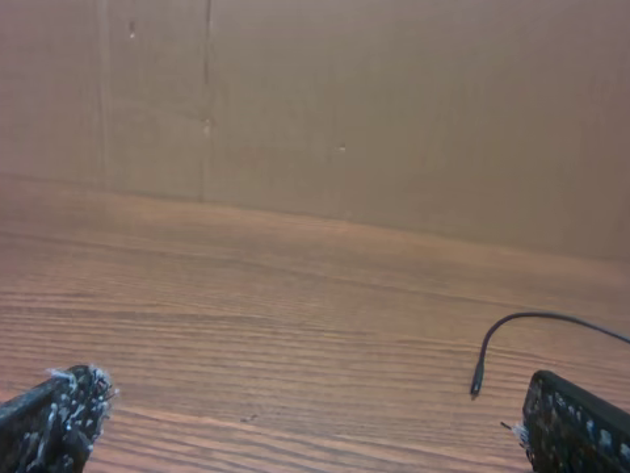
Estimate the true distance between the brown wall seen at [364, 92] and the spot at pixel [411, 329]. 317 mm or so.
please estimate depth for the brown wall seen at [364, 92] I'd say 562 mm.
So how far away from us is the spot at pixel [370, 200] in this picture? Maybe 626 mm.
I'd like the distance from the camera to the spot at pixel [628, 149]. About 569 mm from the camera.
